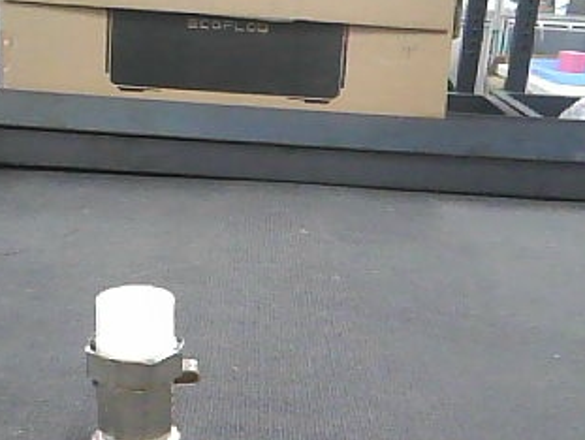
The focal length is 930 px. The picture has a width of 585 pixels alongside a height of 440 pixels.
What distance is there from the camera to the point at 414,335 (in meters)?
0.604

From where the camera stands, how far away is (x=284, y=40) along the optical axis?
3.086 ft

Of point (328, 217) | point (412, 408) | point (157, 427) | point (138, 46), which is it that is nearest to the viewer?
point (157, 427)

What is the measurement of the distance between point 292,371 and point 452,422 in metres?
0.097

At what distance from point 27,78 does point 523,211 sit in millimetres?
512

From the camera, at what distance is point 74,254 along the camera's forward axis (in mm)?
711

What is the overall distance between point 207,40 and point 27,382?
51.6 centimetres

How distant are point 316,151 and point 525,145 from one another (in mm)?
214

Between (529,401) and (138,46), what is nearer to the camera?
(529,401)

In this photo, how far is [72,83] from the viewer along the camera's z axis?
93.5 cm

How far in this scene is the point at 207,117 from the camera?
37.41 inches

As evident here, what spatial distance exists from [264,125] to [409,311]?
366mm

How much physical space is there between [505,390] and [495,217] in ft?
1.274

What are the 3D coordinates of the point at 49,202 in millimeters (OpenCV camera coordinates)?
(-226, -17, 854)

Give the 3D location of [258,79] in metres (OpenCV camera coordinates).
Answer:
(-0.035, -0.142, 0.949)

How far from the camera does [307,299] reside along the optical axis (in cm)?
65.1

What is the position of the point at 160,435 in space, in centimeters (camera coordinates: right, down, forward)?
(-5.5, 9.0, 38.3)

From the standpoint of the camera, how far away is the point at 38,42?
3.019 feet

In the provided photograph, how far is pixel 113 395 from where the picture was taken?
1.206ft

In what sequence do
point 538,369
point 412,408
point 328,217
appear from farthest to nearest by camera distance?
1. point 328,217
2. point 538,369
3. point 412,408

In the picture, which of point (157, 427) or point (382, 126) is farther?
point (382, 126)

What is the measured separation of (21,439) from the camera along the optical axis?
1.451ft

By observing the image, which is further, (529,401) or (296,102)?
(296,102)
